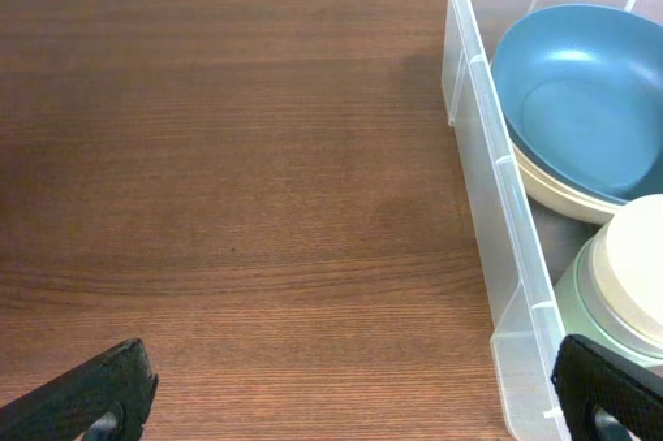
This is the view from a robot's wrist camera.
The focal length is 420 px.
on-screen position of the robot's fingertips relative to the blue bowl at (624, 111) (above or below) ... below
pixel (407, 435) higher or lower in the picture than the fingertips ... lower
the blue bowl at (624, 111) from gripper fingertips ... 16 in
